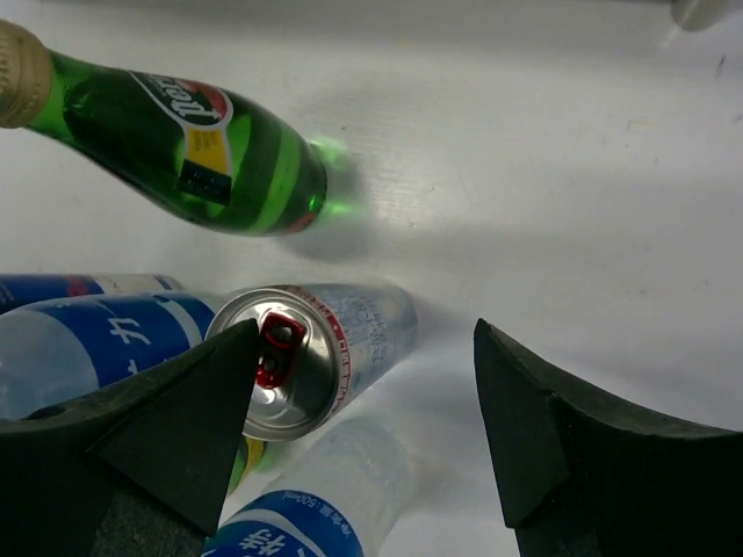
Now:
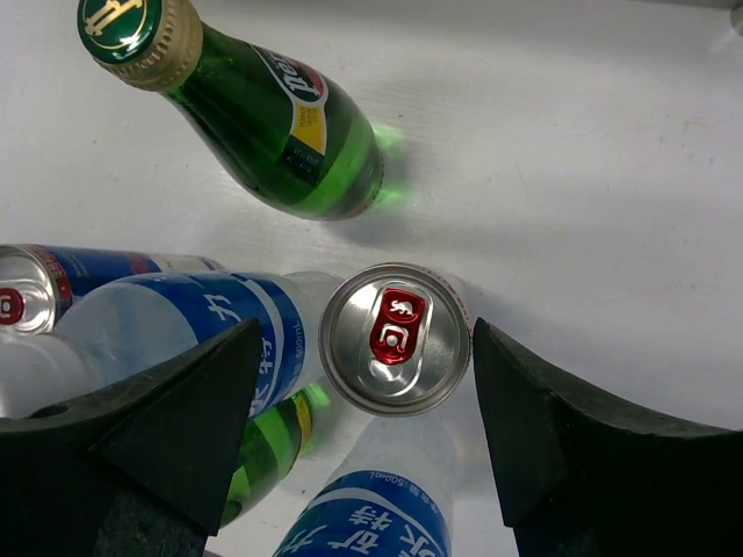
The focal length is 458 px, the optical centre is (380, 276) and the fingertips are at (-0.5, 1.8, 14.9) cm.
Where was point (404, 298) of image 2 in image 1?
[283, 322]
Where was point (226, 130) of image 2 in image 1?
[119, 160]
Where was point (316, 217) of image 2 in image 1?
[259, 234]
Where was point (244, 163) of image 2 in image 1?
[153, 189]
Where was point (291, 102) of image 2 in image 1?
[182, 128]
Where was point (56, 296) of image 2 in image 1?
out of view
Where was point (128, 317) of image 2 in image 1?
[25, 344]
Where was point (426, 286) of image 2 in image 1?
[304, 309]
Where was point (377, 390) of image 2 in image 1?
[258, 413]
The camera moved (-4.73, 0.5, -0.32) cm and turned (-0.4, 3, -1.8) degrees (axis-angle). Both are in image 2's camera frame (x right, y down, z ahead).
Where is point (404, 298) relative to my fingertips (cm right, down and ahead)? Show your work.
Match in image 1: (283, 322)
Lens distortion: small
With the camera's turn undone = (283, 322) rotated by (0.4, -3, 1.8) degrees = (256, 316)
Disparity in x = 256 - 404 = -148 px
Pixels from centre = 256 - 380 = -124 px
Depth = (focal length * move right - pixels from centre * move ahead) / disparity = (458 * (-4.73) - (-124) * (-0.32)) / (-148) = (-2166.34 - 39.68) / (-148) = -2206.02 / (-148) = 14.9 cm
Right of the camera = (x - centre x) * depth / focal length = (404 - 380) * 14.9 / 458 = 0.8 cm
Down from the camera = (y - centre y) * depth / focal length = (298 - 276) * 14.9 / 458 = 0.7 cm
Offset = (right, down, depth) - fingertips = (0.8, 0.7, 14.9) - (-0.5, 1.8, 14.9) = (1.3, -1.1, 0.0) cm
Is that point where the fingertips would close? maybe
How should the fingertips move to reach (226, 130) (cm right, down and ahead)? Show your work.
Match in image 1: (119, 160)
Lens distortion: small
With the camera's turn undone = (119, 160) rotated by (0.4, -3, 1.8) degrees = (90, 144)
Disparity in x = 90 - 226 = -136 px
Pixels from centre = 90 - 380 = -290 px
Depth = (focal length * move right - pixels from centre * move ahead) / disparity = (458 * (-4.73) - (-290) * (-0.32)) / (-136) = (-2166.34 - 92.8) / (-136) = -2259.14 / (-136) = 16.6 cm
Right of the camera = (x - centre x) * depth / focal length = (226 - 380) * 16.6 / 458 = -5.6 cm
Down from the camera = (y - centre y) * depth / focal length = (130 - 276) * 16.6 / 458 = -5.3 cm
Offset = (right, down, depth) - fingertips = (-5.6, -5.3, 16.6) - (-0.5, 1.8, 14.9) = (-5.1, -7.1, 1.7) cm
Is that point where the fingertips would close? no
